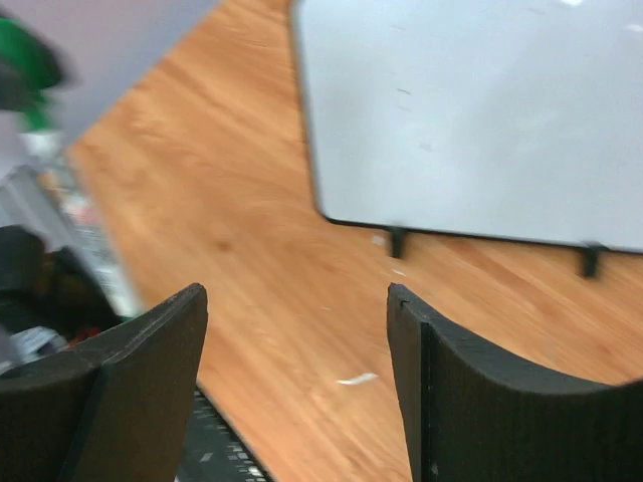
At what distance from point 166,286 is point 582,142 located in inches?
16.56

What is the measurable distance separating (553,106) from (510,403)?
0.308m

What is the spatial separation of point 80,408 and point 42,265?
1.347 ft

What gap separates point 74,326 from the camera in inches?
18.14

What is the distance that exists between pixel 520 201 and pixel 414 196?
85mm

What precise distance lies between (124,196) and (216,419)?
0.322 m

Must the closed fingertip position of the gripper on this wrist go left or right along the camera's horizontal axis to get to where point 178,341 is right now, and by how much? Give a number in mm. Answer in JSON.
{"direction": "left", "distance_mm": 30}

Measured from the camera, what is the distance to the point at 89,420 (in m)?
0.071

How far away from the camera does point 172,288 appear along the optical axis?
482 millimetres

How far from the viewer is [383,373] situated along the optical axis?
380 millimetres

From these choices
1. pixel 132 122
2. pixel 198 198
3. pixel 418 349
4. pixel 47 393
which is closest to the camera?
pixel 47 393

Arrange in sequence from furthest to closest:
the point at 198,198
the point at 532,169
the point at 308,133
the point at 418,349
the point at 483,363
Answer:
the point at 198,198 → the point at 308,133 → the point at 532,169 → the point at 418,349 → the point at 483,363

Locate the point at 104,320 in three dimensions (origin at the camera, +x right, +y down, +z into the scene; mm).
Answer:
(-245, 90, 482)

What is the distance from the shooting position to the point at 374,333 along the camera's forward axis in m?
0.397

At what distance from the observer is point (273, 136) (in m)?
0.531

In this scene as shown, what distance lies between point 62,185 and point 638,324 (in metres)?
0.401

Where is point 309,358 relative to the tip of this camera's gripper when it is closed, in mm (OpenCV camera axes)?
(-2, 92, 256)

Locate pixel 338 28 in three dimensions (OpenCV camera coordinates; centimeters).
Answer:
(1.3, -16.5, 33.2)

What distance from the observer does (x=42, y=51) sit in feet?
0.506

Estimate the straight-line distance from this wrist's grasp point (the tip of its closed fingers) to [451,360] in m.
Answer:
0.074

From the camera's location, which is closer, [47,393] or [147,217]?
[47,393]

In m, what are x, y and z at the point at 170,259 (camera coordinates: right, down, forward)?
(-0.176, 0.022, 0.500)

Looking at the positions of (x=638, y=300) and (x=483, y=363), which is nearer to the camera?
(x=483, y=363)

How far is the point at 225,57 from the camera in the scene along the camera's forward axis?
621 mm

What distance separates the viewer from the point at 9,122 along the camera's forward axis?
61.2cm

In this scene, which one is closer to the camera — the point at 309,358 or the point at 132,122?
the point at 309,358

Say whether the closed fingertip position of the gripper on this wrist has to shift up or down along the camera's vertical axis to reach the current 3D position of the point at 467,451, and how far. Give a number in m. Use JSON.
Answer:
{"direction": "down", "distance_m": 0.017}
